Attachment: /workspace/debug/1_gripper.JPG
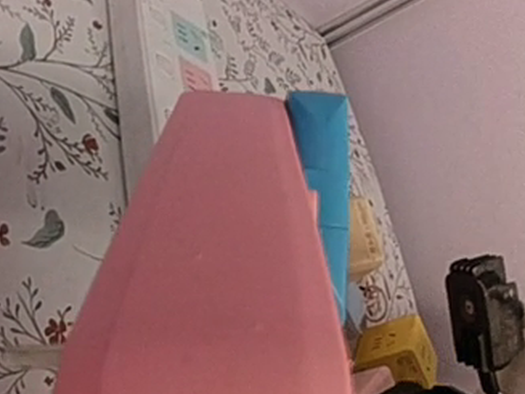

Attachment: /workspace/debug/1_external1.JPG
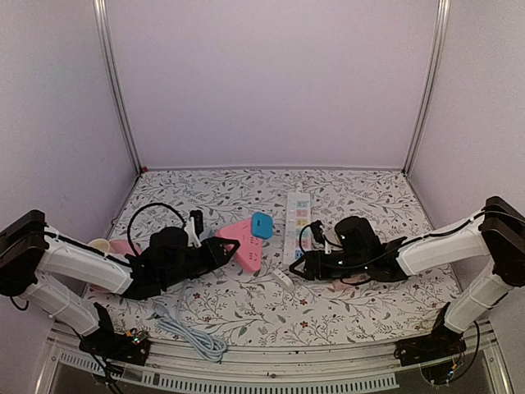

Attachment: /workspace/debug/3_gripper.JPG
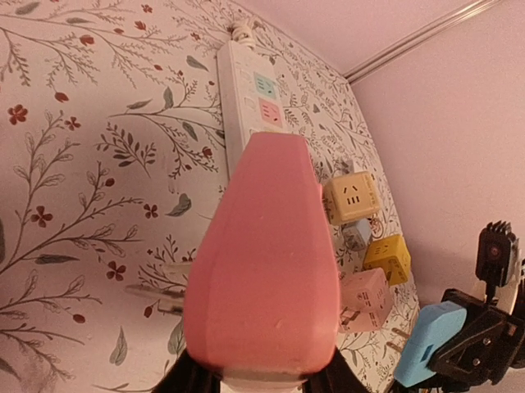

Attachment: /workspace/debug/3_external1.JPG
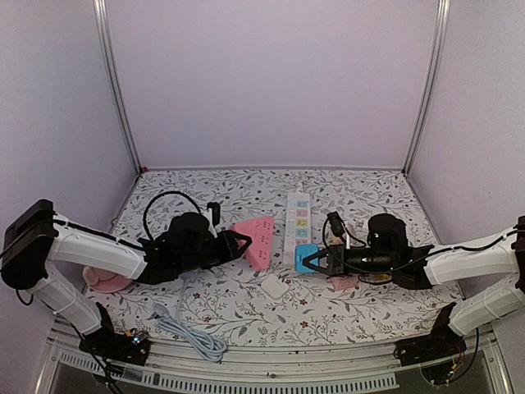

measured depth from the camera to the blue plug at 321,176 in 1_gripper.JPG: 13.6 cm
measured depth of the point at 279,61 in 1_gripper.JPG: 60.8 cm
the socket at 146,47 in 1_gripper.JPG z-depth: 31.8 cm
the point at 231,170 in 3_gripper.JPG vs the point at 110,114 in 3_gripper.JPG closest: the point at 110,114 in 3_gripper.JPG
